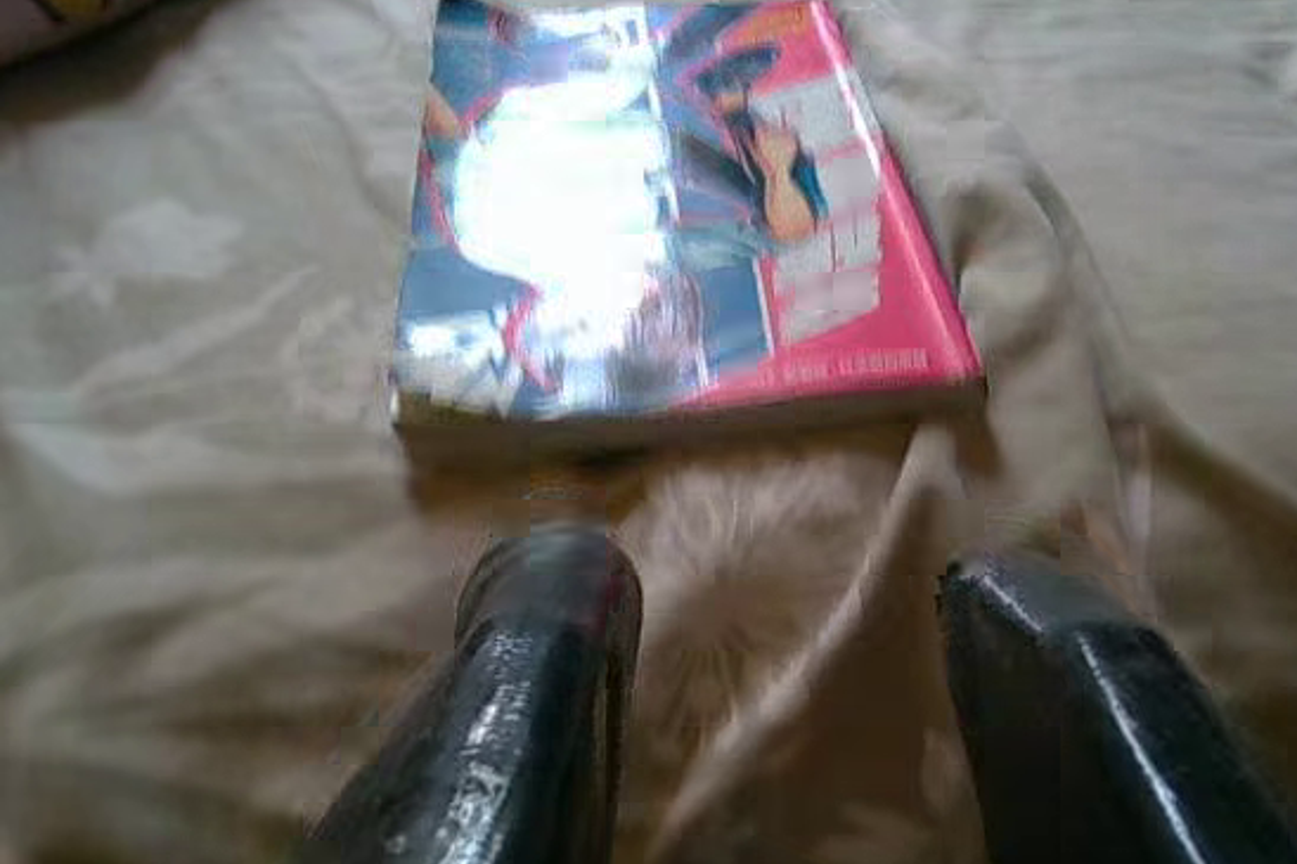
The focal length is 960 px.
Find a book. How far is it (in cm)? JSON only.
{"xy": [675, 195], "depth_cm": 25.0}
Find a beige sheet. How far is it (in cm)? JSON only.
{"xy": [214, 585], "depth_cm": 18.8}
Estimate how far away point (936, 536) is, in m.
0.204
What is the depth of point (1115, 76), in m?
0.320
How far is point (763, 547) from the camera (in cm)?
19.9
